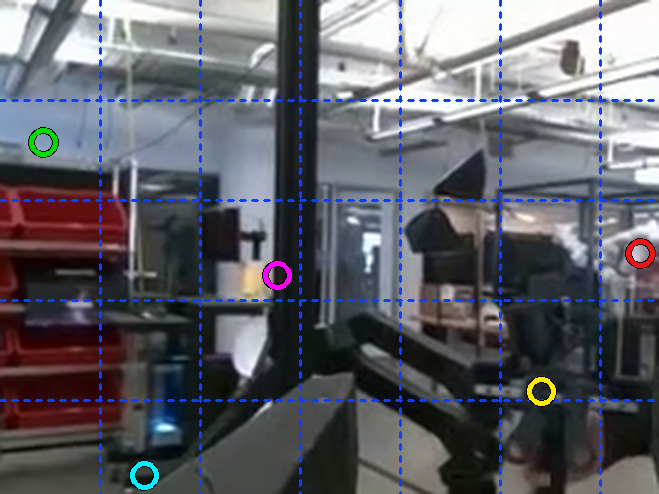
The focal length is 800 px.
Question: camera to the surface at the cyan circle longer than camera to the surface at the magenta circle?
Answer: yes

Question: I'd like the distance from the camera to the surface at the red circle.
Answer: 17.7 feet

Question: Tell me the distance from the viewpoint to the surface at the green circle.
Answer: 17.2 feet

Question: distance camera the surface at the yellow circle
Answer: 2.8 feet

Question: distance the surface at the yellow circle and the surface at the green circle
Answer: 16.1 feet

